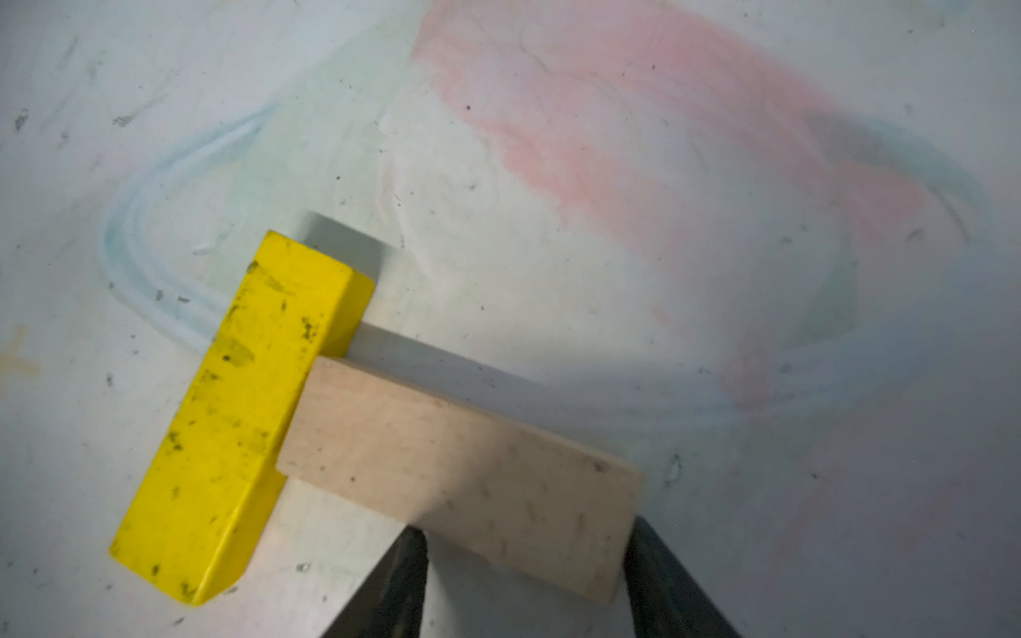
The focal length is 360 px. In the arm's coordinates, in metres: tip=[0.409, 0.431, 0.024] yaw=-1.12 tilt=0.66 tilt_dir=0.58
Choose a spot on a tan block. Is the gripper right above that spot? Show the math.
Tan block: at (459, 475)
Where the gripper would land: (516, 533)
Error right in the image ≈ -0.013 m
Error up in the image ≈ 0.015 m
Image right, in the arm's axes = (cos(yaw), sin(yaw)) = (cos(-1.12), sin(-1.12)) = (0.436, -0.900)
Image up, in the arm's axes = (-sin(yaw), cos(yaw)) = (0.900, 0.436)
Move = error right · image right + error up · image up = -0.013 · (0.436, -0.900) + 0.015 · (0.900, 0.436) = (0.008, 0.018) m
Goal = tip + move = (0.409, 0.431) + (0.008, 0.018) = (0.417, 0.449) m
Length of the move = √(0.008² + 0.018²) = 0.01970 m
Lined up (within 0.02 m)? 0.01970 < 0.02, so yes
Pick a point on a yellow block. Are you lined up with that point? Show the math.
Yellow block: at (237, 420)
Where the gripper would land: (516, 533)
Error right in the image ≈ -0.076 m
Error up in the image ≈ 0.027 m
Image right, in the arm's axes = (cos(yaw), sin(yaw)) = (cos(-1.12), sin(-1.12)) = (0.436, -0.900)
Image up, in the arm's axes = (-sin(yaw), cos(yaw)) = (0.900, 0.436)
Move = error right · image right + error up · image up = -0.076 · (0.436, -0.900) + 0.027 · (0.900, 0.436) = (-0.009, 0.080) m
Goal = tip + move = (0.409, 0.431) + (-0.009, 0.080) = (0.400, 0.511) m
Length of the move = √((-0.009)² + 0.080²) = 0.081 m
Lined up (within 0.02 m)? 0.081 ≥ 0.02, so no
